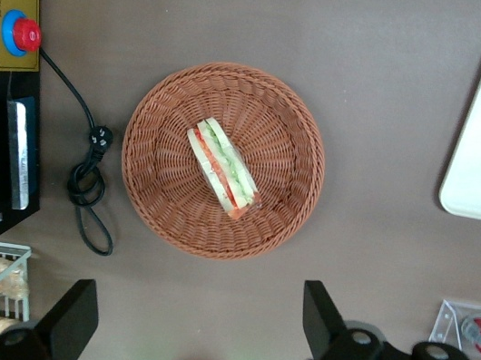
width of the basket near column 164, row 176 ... 29.0 cm
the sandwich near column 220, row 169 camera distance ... 46.5 cm
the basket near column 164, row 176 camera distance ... 56.1 cm
